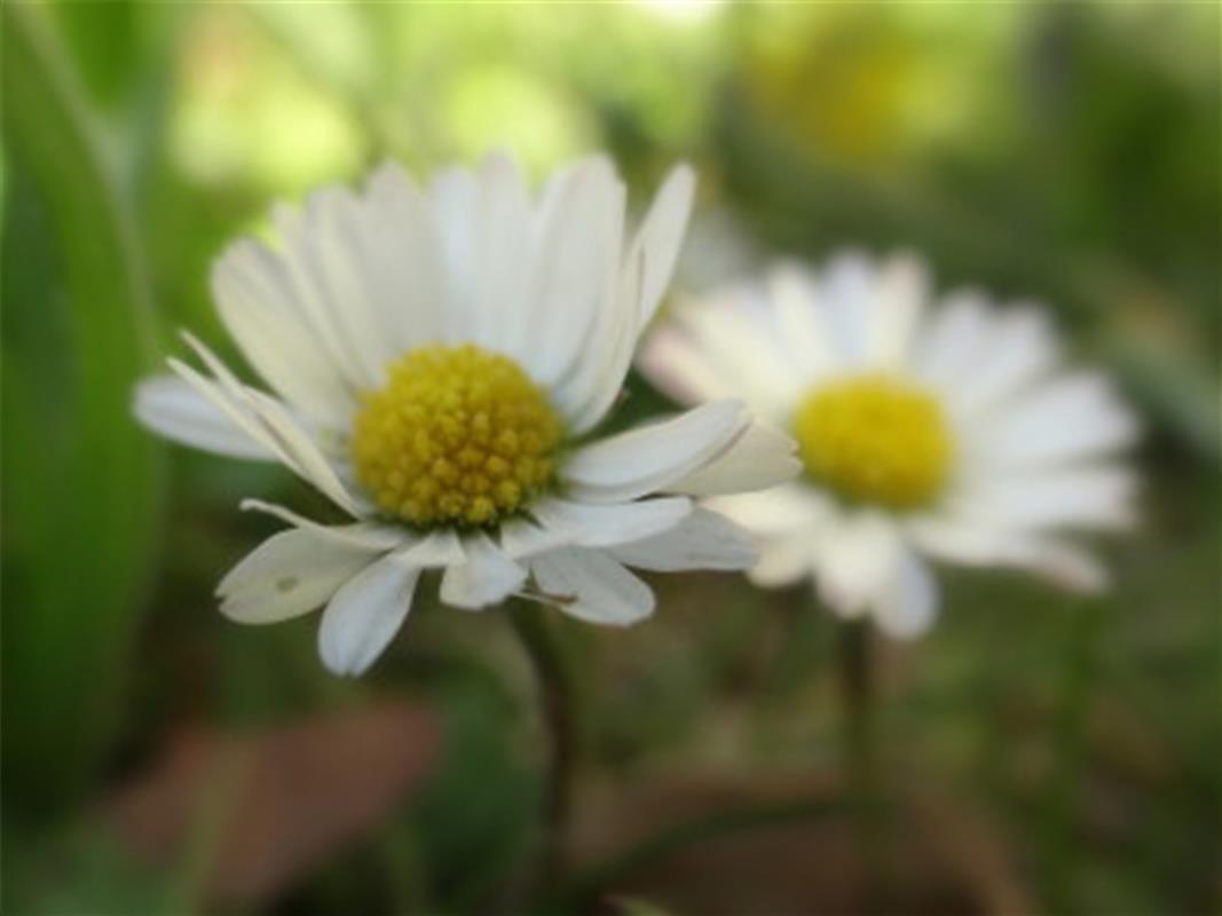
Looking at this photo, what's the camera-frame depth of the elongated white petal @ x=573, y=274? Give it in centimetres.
It's roughly 10.3 cm from the lens.
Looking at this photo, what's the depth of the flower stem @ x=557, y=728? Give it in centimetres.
It's roughly 10.1 cm from the lens.
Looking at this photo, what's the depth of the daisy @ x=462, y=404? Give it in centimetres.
It's roughly 9.9 cm from the lens.
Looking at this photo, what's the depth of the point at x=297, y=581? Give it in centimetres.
It's roughly 9.0 cm from the lens.
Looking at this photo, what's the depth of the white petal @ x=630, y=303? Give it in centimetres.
It's roughly 9.2 cm from the lens.
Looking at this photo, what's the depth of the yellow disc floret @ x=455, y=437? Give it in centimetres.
It's roughly 9.8 cm from the lens.
